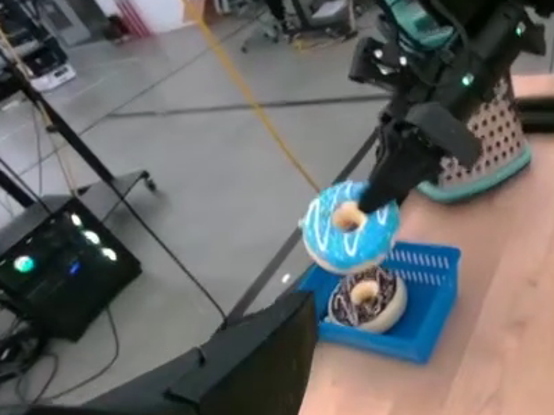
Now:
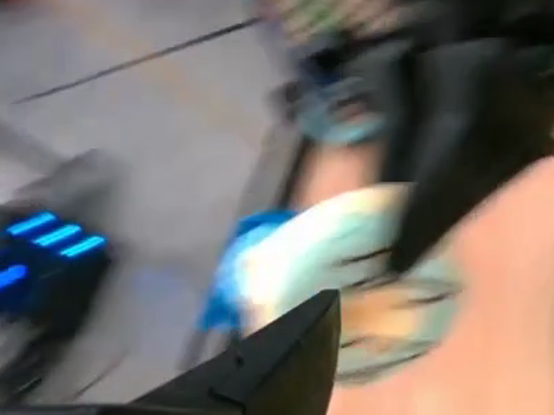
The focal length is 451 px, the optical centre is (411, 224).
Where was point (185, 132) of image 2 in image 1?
[234, 179]
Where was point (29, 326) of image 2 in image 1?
[19, 320]
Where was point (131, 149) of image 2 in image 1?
[178, 181]
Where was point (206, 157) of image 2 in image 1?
[246, 205]
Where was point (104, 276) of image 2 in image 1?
[111, 291]
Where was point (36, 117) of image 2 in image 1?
[103, 133]
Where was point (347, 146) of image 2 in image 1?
[437, 204]
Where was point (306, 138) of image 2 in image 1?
hidden
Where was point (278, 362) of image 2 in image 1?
on the gripper
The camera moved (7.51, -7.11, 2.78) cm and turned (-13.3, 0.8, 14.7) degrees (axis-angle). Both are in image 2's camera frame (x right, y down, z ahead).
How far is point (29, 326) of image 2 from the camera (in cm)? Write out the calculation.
In image 1: (19, 320)
Lens distortion: too large to triangulate
Estimated depth ≈ 203.8 cm
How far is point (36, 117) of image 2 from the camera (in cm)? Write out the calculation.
In image 1: (103, 133)
Lens distortion: too large to triangulate
Estimated depth ≈ 346.1 cm
